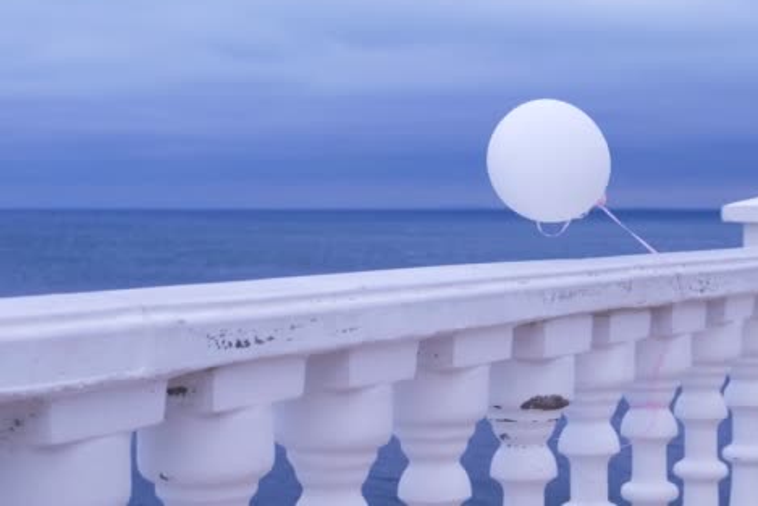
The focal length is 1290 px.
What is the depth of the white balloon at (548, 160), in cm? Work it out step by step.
Edges: (485, 160), (611, 160)
Real size ~ 25.9 cm
Size in pixels = 611 - 485 = 126 px
Distance from the camera = focal length * real size / size in pixels = 1290 * 25.9 / 126 = 265.2 cm
